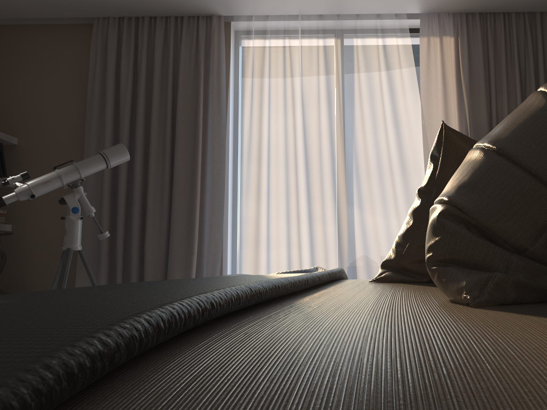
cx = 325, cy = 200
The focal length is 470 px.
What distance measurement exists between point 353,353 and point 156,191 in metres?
3.22

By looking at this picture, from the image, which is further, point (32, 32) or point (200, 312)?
point (32, 32)

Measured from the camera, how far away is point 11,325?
1.33ft

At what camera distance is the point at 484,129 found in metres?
3.39

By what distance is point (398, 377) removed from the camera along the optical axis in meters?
0.30

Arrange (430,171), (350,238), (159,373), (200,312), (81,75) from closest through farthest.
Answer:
1. (159,373)
2. (200,312)
3. (430,171)
4. (350,238)
5. (81,75)

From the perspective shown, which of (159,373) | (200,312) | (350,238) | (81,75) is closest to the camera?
(159,373)

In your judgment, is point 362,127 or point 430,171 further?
point 362,127

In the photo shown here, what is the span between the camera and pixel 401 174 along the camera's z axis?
3.47m

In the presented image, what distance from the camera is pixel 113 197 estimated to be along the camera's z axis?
11.2 feet

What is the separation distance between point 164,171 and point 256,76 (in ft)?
3.18

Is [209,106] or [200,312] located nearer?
[200,312]

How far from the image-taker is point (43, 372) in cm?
26

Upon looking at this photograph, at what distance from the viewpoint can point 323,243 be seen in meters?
3.35

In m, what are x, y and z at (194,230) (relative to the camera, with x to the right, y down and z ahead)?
(-0.90, 0.21, 3.23)

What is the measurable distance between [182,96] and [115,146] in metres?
0.71

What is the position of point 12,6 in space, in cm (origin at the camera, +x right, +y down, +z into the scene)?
(-226, -140, 340)

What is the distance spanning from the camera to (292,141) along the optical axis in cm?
343

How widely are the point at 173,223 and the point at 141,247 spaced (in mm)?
303

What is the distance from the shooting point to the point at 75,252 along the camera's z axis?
11.3 ft

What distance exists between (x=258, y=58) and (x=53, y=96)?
1599mm

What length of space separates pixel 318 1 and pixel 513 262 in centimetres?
312

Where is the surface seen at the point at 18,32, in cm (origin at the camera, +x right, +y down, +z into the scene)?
(-238, -131, 365)
